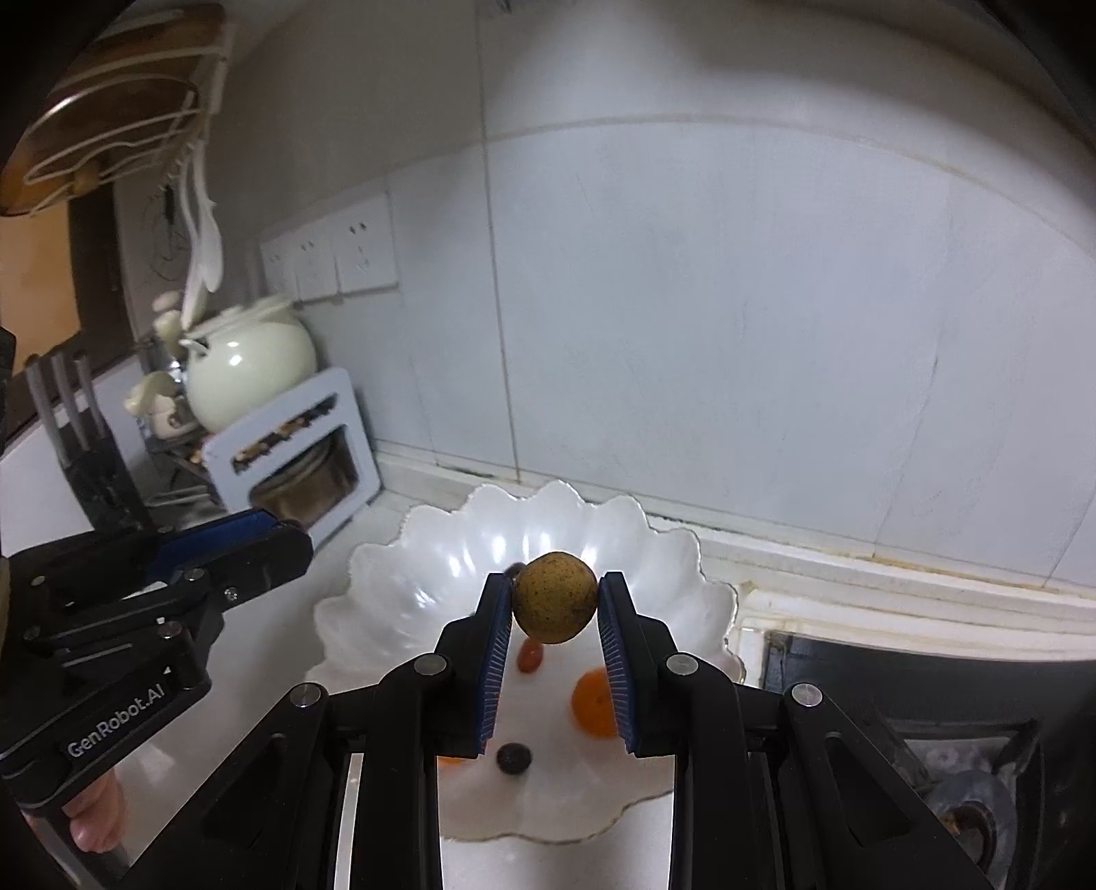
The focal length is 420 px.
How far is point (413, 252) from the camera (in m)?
0.327
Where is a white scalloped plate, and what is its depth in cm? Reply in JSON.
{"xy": [420, 582], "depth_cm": 32.6}
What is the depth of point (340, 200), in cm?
32.1
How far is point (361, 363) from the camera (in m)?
0.428
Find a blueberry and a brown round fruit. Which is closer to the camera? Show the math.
Blueberry: at (512, 758), depth ~ 21.4 cm
Brown round fruit: at (557, 585), depth ~ 11.7 cm
Comparison: 11.7 < 21.4
Closer to the camera: brown round fruit
